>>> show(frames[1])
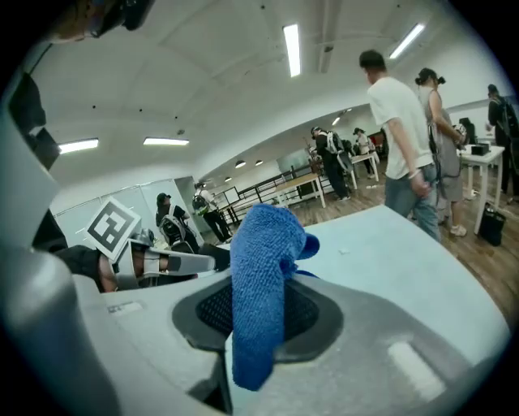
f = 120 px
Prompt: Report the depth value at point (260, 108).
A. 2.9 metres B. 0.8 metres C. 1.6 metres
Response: A.

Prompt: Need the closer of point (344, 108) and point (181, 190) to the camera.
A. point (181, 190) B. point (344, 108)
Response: B.

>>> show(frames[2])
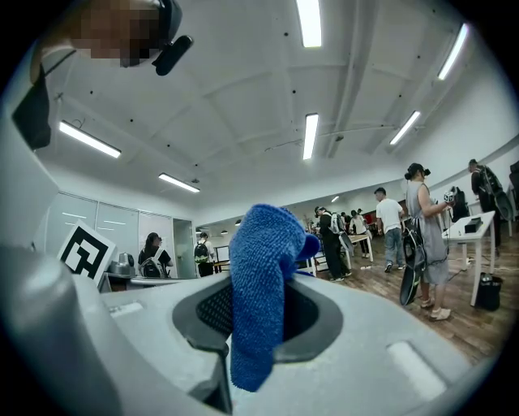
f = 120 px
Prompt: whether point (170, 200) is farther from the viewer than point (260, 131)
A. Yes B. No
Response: A.

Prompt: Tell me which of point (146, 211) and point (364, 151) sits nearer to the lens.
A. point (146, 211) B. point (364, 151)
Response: A.

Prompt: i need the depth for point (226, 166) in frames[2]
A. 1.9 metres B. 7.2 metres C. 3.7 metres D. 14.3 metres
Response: C.

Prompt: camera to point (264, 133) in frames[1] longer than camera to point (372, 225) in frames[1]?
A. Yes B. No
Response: A.

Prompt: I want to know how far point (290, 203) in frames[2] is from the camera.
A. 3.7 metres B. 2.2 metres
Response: A.

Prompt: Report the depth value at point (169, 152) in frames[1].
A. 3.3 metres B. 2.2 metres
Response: A.

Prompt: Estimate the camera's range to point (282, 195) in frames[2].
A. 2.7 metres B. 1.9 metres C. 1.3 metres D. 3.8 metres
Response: D.

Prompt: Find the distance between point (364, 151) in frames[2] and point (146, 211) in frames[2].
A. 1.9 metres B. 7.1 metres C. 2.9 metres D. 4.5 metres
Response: B.

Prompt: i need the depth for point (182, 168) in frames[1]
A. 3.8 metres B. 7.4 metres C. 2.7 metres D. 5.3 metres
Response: A.

